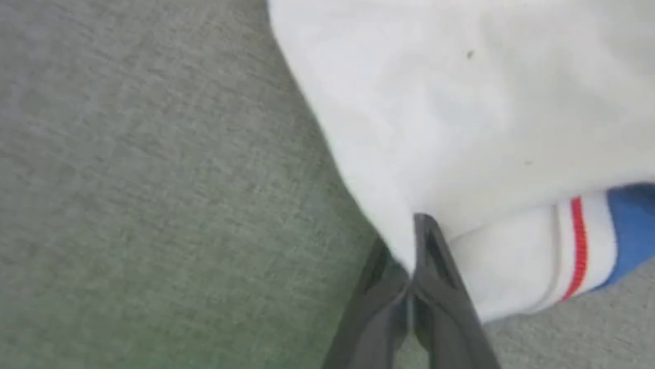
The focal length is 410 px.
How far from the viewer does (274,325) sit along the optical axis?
0.327 feet

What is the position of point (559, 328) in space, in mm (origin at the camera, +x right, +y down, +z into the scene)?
(70, 44, 113)

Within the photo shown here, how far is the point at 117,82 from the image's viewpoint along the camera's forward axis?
10.1 cm

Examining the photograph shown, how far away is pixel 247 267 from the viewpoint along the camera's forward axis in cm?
10.1

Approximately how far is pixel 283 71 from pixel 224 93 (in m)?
0.016

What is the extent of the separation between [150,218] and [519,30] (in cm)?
11.5

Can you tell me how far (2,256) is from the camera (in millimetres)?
91

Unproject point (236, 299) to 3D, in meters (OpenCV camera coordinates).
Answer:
(-0.021, 0.027, 0.099)

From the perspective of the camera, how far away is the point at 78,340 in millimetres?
91

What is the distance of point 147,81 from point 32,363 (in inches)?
2.53

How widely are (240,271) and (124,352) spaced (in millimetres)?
28

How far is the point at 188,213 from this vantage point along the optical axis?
10.0 centimetres

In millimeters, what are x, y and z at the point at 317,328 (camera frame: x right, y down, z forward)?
(-2, 36, 102)

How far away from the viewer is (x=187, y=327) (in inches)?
3.77

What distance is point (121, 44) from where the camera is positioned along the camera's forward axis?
10.1cm

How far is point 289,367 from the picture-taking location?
99 mm

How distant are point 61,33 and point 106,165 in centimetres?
3.1

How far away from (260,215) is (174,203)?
19 mm
